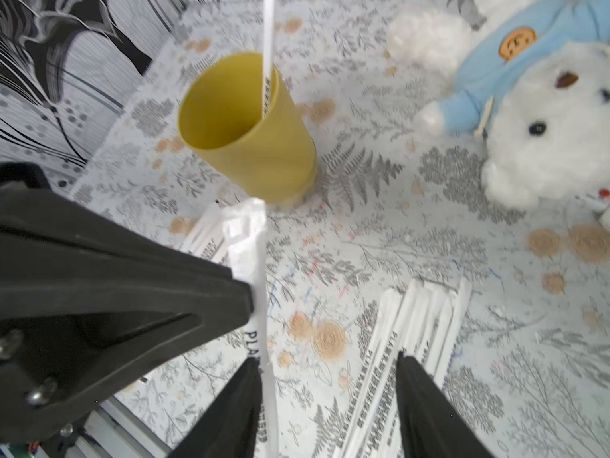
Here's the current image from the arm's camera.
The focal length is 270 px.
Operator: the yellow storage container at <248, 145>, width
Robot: 100 mm
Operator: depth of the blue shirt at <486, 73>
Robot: 284 mm
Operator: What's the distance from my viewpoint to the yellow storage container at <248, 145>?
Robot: 248 mm
